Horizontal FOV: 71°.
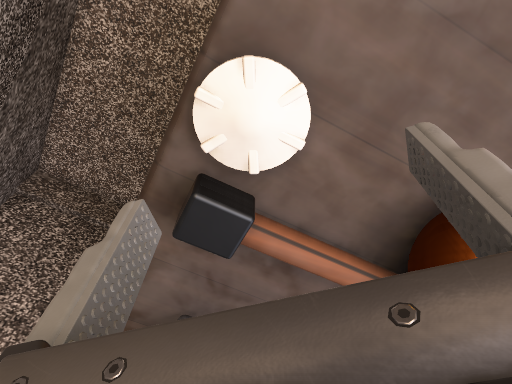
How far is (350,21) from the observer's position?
22.4 cm

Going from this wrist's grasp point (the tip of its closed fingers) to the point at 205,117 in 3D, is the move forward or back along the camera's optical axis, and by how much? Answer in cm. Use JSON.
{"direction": "forward", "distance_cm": 8.9}

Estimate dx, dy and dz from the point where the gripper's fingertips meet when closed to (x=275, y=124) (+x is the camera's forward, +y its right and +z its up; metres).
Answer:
(0.088, 0.006, 0.042)

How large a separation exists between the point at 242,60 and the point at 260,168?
0.251 feet

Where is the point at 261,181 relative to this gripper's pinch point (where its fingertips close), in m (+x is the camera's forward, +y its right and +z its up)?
(0.129, -0.003, 0.005)

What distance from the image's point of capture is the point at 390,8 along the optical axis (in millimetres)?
220

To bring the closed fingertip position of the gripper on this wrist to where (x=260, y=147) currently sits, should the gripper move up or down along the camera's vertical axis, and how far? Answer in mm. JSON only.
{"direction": "up", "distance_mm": 28}

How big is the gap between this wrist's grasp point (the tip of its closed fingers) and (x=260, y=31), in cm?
12.4

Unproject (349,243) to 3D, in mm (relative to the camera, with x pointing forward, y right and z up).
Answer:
(312, 81, -45)

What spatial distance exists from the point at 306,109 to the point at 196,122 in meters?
0.075

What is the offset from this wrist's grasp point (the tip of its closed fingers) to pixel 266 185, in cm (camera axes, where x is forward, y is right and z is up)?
(13.1, 0.1, 0.2)

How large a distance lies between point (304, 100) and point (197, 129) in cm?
7.5

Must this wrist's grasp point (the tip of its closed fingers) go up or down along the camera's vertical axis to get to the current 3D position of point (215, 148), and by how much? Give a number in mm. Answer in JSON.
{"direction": "up", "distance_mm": 28}

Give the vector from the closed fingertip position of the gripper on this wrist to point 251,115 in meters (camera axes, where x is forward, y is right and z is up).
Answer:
(0.082, -0.010, 0.047)

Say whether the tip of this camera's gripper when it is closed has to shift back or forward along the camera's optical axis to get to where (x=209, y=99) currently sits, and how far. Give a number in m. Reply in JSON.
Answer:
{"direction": "forward", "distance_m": 0.081}

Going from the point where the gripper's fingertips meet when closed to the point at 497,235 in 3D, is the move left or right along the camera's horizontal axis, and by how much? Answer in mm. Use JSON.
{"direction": "right", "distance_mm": 50}

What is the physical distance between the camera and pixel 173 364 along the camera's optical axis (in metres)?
0.061

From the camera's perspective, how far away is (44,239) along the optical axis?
3.304ft

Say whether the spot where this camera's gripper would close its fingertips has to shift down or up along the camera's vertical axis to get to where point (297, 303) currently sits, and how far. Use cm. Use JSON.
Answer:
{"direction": "down", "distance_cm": 2.3}

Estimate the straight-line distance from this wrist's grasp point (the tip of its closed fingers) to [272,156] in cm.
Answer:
10.6
